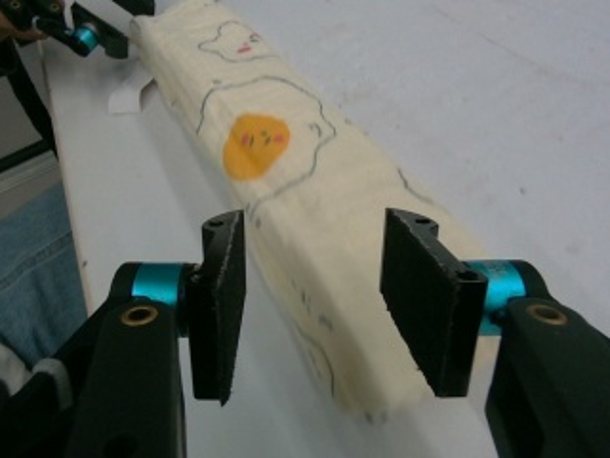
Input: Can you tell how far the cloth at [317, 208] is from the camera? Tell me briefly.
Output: Roughly 7.5 inches from the viewpoint.
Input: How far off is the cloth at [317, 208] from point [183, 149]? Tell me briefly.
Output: Best guess: 4.1 inches.
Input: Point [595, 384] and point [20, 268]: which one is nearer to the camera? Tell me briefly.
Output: Point [595, 384], by the look of it.
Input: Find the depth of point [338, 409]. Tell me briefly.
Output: Its depth is about 5.9 inches.
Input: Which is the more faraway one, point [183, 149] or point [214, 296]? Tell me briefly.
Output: Point [183, 149] sits farther back.
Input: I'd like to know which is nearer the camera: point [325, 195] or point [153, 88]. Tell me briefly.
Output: Point [325, 195], by the look of it.
